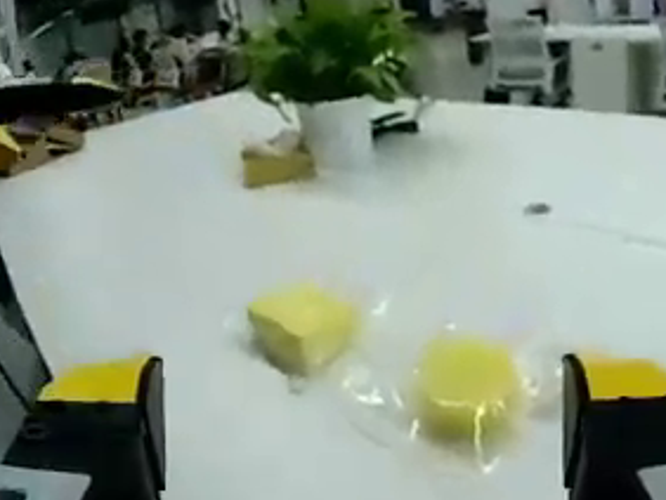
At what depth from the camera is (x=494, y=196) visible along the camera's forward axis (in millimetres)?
709

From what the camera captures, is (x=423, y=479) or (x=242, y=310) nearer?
(x=423, y=479)

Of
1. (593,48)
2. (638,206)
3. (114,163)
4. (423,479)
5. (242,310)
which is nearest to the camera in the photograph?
(423,479)

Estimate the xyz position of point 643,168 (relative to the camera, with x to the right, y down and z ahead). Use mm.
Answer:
(511, -112, 702)

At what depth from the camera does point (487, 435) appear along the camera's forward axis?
334mm

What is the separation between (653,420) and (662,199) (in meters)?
0.666

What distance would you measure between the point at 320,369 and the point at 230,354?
9.3cm

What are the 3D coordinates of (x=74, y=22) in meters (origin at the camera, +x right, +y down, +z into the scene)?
(-3.112, -2.501, 4.856)

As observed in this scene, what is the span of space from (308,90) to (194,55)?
16.445ft

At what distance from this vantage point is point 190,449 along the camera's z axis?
36.1 centimetres

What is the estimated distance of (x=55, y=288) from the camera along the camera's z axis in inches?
24.43

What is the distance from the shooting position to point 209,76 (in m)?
5.332

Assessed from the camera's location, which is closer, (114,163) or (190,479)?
(190,479)

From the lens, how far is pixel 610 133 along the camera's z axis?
88.1cm

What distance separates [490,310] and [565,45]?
3.183 metres

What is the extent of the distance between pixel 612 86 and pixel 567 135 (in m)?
2.285

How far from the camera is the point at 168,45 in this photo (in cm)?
518.8

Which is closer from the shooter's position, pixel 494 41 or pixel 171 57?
pixel 494 41

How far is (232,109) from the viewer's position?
1.691 m

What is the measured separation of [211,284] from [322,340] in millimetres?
219

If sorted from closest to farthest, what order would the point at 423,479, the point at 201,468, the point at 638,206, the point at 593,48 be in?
the point at 423,479
the point at 201,468
the point at 638,206
the point at 593,48

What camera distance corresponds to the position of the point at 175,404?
41.1cm

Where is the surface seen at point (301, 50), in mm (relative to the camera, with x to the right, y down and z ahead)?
(-60, -354, 839)
